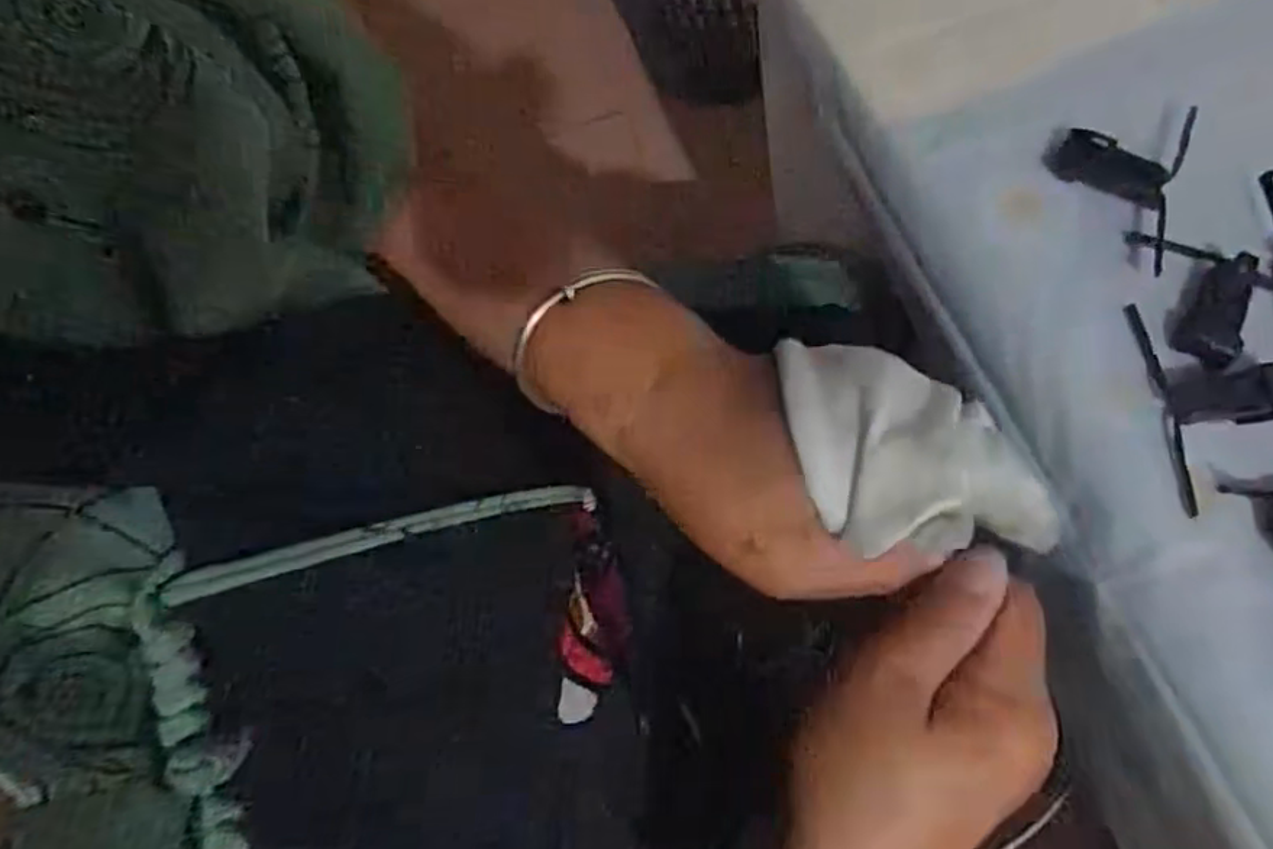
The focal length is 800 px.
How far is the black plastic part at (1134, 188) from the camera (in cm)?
34.7
